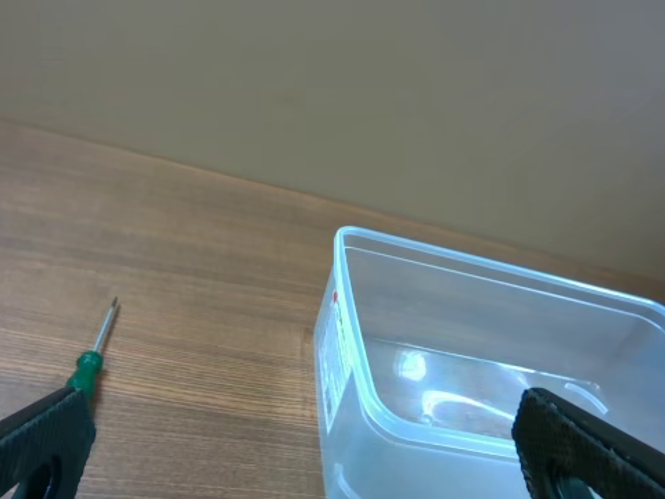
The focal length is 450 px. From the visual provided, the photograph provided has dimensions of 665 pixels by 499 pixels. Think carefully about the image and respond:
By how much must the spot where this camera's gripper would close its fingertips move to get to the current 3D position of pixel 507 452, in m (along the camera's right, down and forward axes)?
(0.085, 0.057, 0.110)

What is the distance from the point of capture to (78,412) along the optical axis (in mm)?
87

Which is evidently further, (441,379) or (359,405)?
(441,379)

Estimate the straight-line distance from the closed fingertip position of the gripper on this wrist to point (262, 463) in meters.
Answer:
0.20

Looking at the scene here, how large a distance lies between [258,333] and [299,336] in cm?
3.6

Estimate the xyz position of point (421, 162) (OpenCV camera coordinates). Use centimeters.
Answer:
(12.1, -11.8, 62.1)

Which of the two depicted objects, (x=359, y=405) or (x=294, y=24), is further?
(x=294, y=24)

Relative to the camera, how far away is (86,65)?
1.692 ft

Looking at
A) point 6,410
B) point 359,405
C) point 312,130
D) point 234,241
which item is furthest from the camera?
point 312,130

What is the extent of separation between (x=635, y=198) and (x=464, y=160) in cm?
27.4

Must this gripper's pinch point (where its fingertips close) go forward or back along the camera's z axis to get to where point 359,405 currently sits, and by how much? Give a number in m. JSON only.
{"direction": "forward", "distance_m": 0.114}

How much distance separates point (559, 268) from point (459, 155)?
0.23 meters

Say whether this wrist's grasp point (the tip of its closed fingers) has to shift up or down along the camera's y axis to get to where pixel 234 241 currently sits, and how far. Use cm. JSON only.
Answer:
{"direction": "up", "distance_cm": 4.2}

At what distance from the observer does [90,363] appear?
0.27 m

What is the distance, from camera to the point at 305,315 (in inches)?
15.69

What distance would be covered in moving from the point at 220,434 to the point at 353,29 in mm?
458

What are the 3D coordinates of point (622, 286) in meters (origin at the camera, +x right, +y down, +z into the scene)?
(0.437, 0.056, 0.699)

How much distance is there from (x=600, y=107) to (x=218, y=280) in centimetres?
53.7

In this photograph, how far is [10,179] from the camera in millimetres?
427

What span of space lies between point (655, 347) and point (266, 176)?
1.516 ft

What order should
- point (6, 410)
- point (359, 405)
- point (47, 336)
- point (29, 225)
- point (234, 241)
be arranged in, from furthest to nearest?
point (234, 241), point (29, 225), point (47, 336), point (6, 410), point (359, 405)

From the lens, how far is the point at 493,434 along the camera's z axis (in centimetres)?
34.5

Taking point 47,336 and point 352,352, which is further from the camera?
point 47,336

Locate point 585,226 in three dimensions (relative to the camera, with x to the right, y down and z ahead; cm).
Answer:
(38.1, -3.4, 69.8)

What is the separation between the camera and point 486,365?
1.356 ft

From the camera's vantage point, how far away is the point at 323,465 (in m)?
0.27

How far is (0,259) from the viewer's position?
33.3cm
